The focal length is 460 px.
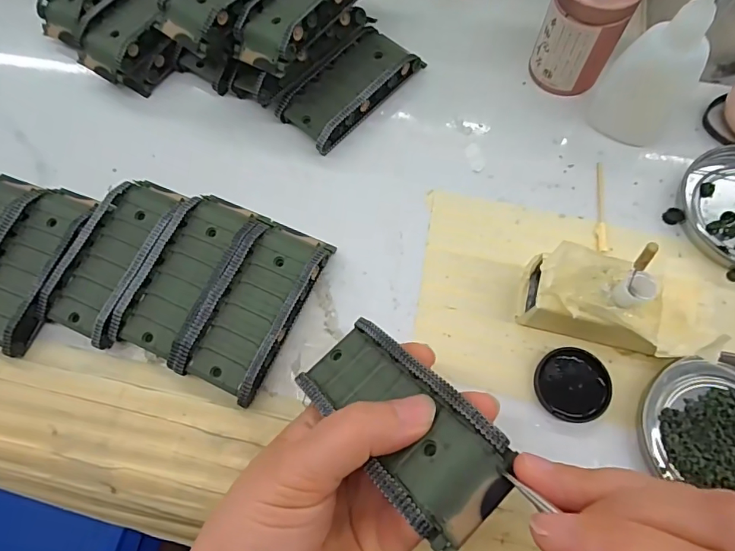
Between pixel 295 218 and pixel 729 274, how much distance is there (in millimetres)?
244

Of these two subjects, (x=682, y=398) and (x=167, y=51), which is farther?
(x=167, y=51)

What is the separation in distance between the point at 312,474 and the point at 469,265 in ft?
0.49

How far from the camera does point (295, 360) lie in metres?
0.25

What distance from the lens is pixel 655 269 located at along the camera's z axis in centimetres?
22.3

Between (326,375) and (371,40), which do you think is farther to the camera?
(371,40)

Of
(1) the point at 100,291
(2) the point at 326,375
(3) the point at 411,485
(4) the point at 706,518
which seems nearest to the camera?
(4) the point at 706,518

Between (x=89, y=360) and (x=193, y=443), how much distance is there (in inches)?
3.12

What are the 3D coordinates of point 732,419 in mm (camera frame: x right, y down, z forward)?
(175, 69, 221)

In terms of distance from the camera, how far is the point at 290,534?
153mm

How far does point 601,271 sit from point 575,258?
0.01m

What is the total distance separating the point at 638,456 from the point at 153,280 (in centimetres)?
26.4

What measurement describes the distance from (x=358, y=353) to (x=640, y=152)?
21.6 centimetres

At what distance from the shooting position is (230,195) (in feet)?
0.93

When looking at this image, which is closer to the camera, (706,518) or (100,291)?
(706,518)

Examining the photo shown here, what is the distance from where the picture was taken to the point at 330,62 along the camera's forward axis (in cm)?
29.8

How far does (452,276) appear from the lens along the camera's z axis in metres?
0.26

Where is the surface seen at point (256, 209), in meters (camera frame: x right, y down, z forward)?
(-0.067, -0.040, 0.280)

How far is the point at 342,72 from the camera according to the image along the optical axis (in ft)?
0.98

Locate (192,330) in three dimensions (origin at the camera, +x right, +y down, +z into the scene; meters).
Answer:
(-0.090, 0.028, 0.235)

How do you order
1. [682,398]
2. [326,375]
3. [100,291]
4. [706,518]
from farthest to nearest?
[100,291] → [682,398] → [326,375] → [706,518]

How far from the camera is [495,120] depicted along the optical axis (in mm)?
294

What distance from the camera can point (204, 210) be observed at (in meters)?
0.27
